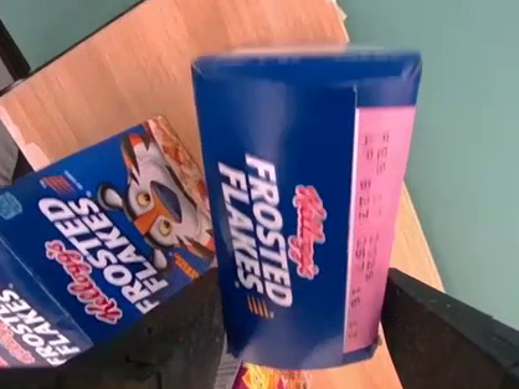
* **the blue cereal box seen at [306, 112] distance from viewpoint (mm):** 65
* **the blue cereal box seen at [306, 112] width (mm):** 35
